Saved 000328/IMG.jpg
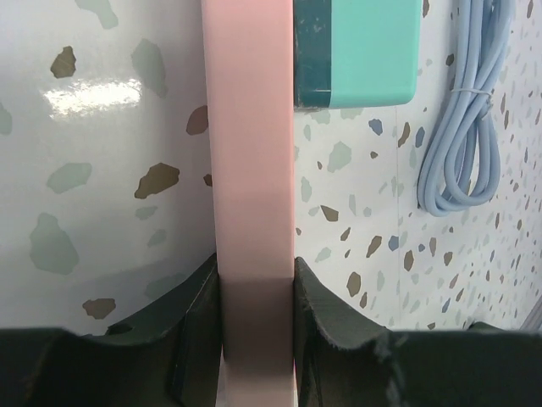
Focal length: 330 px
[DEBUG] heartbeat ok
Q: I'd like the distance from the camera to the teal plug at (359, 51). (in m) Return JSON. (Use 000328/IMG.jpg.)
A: {"value_m": 0.117}
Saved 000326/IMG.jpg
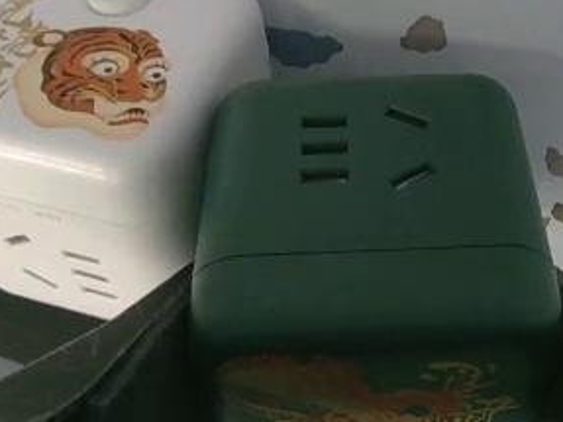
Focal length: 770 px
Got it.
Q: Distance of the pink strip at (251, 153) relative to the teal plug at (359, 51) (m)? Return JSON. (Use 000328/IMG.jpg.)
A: {"value_m": 0.054}
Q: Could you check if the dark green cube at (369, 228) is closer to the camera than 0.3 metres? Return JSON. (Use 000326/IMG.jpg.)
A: {"value": true}
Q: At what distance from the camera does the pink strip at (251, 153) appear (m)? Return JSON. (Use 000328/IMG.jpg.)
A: {"value_m": 0.107}
